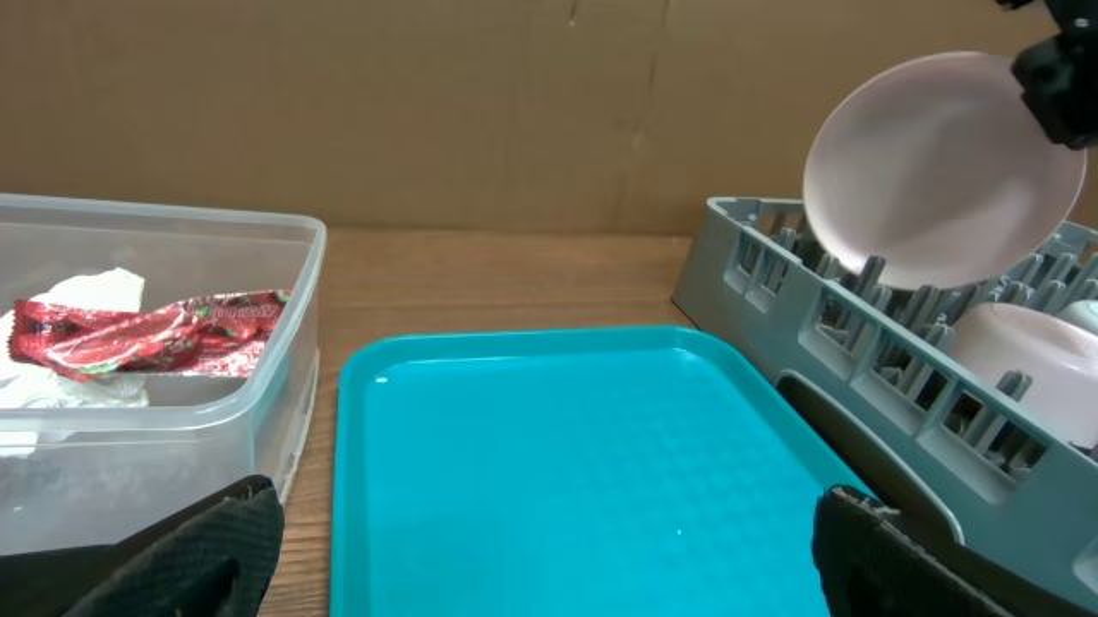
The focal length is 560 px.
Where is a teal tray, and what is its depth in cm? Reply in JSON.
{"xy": [585, 473], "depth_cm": 33.3}
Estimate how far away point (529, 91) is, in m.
0.567
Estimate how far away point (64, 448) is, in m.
0.185
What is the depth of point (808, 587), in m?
0.286
